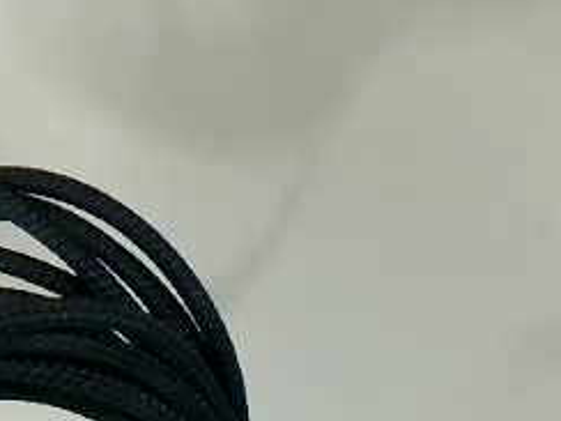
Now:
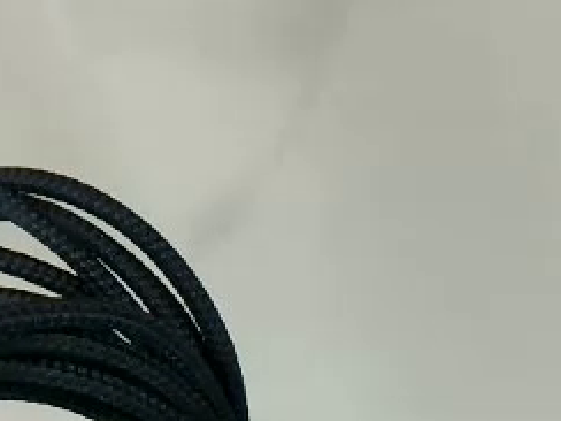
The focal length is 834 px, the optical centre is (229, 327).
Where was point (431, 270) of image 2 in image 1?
[260, 263]
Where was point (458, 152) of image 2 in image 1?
[294, 126]
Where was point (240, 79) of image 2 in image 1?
[44, 36]
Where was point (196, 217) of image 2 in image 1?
out of view
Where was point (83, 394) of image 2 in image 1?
on the gripper
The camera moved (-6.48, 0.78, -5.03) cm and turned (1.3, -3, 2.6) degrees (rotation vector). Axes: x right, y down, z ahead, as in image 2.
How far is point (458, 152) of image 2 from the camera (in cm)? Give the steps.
Same point in image 1: (294, 126)
Lens distortion: too large to triangulate
Estimated depth: about 35.7 cm
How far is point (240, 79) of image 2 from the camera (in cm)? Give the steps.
Same point in image 1: (44, 36)
Lens distortion: too large to triangulate
Estimated depth: about 35.9 cm
